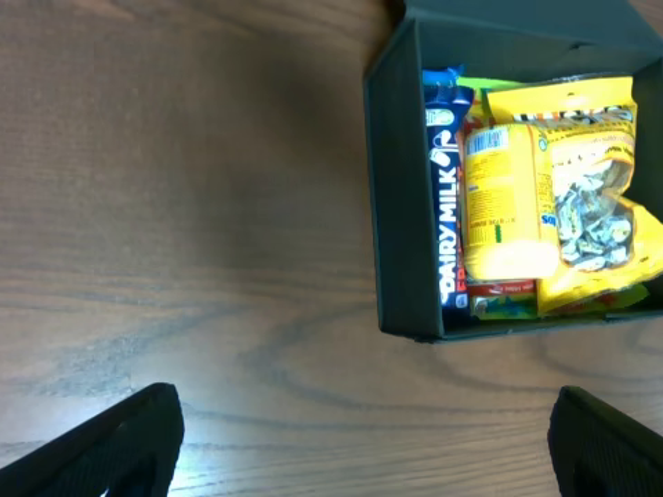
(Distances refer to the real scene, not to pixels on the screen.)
distance between pixel (x=154, y=425) and pixel (x=84, y=90):
10.0 inches
pixel (x=188, y=362) camera distance:
10.8 inches
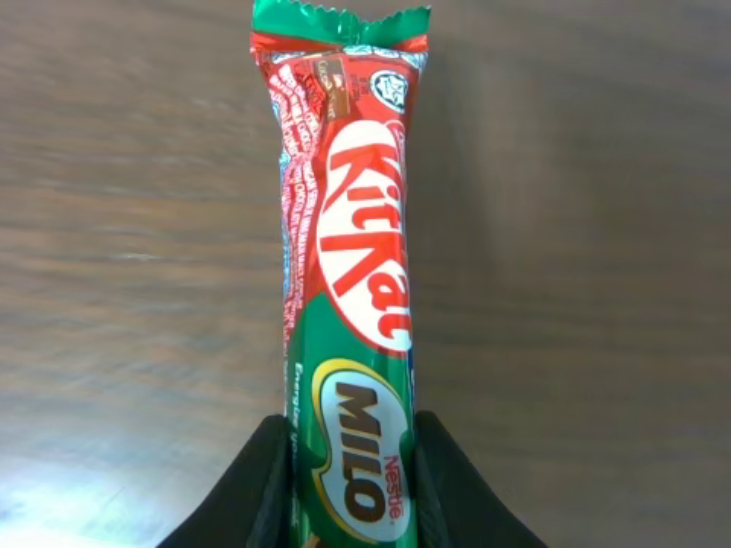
distance between pixel (x=413, y=265) and pixel (x=49, y=416):
4.1 inches
pixel (x=133, y=311) camera distance:
5.1 inches
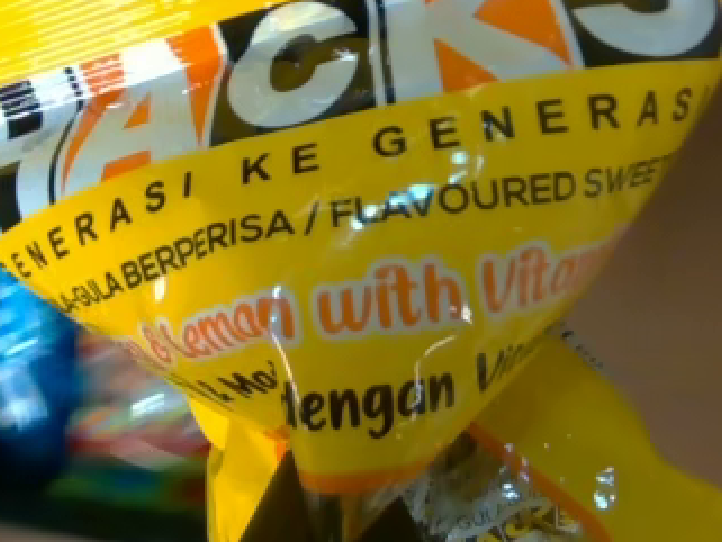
distance between pixel (x=12, y=73) and pixel (x=358, y=311):
2.1 inches
pixel (x=12, y=73) camera distance:
3.4 inches
